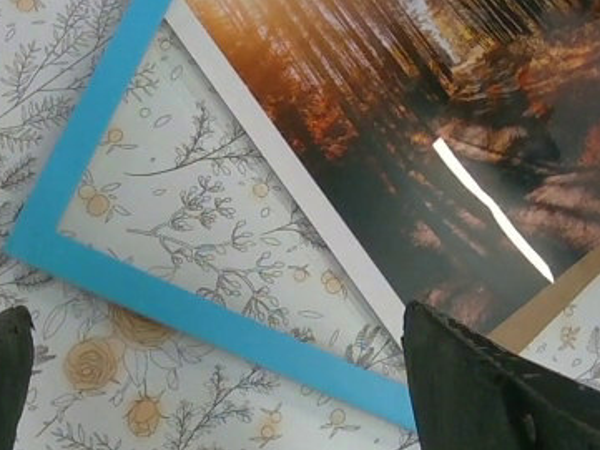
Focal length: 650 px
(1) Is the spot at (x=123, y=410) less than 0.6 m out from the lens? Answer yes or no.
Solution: Yes.
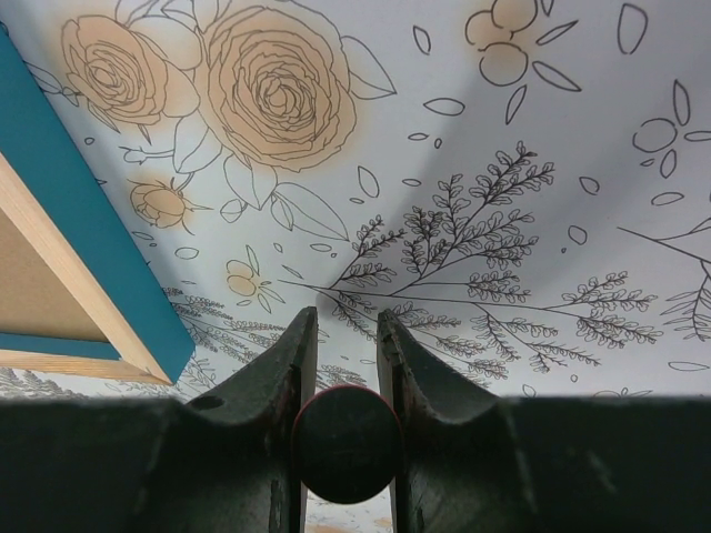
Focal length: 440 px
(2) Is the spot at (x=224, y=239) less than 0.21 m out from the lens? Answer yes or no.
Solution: Yes.
